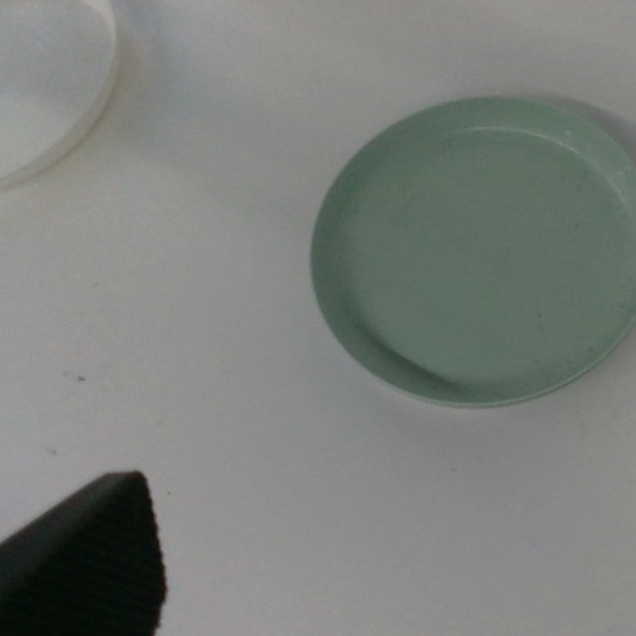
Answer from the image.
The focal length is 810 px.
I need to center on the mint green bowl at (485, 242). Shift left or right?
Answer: right
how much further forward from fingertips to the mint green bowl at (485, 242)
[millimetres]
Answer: roughly 331 millimeters
